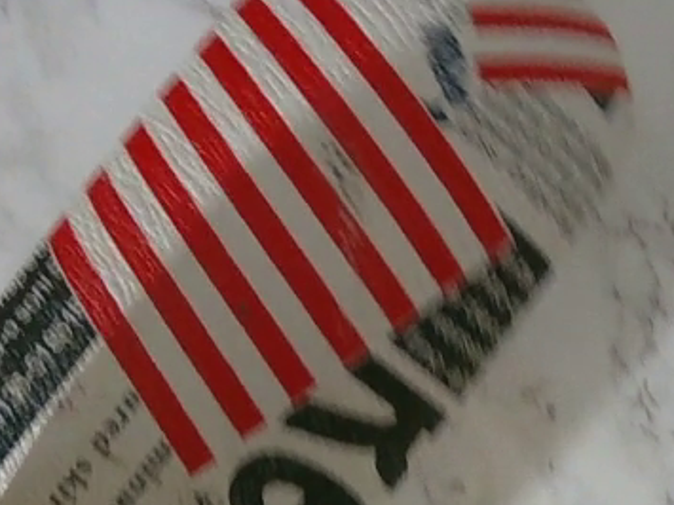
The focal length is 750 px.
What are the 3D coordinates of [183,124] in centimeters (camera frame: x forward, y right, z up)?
(9.6, -2.0, 1.6)

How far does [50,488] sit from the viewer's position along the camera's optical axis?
93 mm

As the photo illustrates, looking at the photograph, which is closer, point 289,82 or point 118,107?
point 289,82

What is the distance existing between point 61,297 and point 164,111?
0.027 metres

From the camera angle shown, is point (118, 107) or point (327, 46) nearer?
point (327, 46)

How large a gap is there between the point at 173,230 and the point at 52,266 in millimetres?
17

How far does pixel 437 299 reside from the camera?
0.316 feet

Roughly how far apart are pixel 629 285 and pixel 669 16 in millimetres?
51

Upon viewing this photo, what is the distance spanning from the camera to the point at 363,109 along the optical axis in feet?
0.310

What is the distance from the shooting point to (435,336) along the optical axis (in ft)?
0.319

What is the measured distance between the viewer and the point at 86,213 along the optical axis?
0.098m

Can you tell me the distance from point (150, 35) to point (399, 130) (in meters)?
0.057

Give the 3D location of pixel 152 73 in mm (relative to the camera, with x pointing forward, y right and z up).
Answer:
(129, -32, 31)

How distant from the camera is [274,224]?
0.093 m

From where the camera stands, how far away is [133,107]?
129mm

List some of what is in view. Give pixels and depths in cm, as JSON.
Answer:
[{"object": "fabric pouch", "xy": [295, 295], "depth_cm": 9.3}]

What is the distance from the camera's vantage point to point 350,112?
3.71 inches

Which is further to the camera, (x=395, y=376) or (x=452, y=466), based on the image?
(x=452, y=466)
